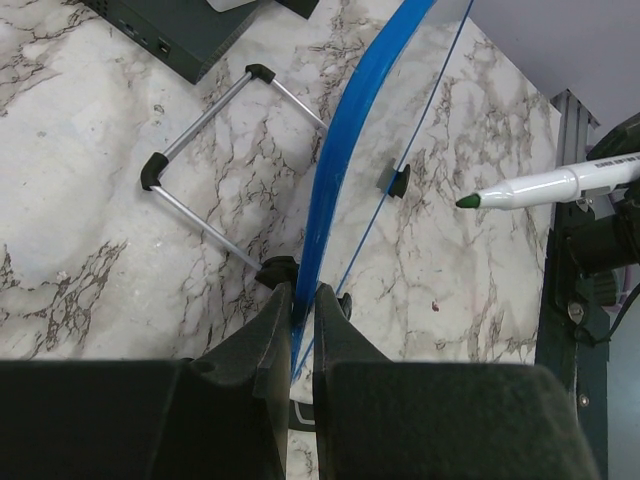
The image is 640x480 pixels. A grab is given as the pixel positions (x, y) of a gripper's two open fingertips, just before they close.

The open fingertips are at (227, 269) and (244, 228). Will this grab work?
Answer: No

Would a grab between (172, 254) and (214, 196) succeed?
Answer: Yes

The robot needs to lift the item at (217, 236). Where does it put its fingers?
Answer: [[177, 246], [208, 202]]

